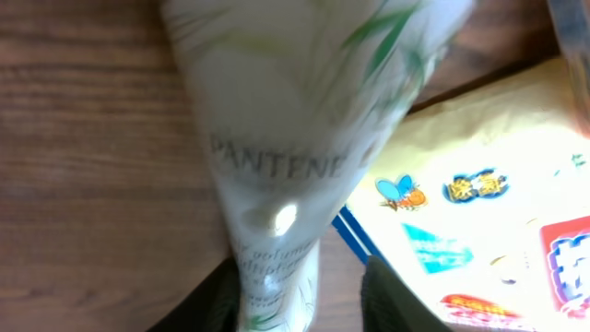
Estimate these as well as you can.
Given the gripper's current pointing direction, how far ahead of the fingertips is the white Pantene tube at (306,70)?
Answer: 26 mm forward.
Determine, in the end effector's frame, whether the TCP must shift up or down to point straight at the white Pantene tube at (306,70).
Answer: Up.
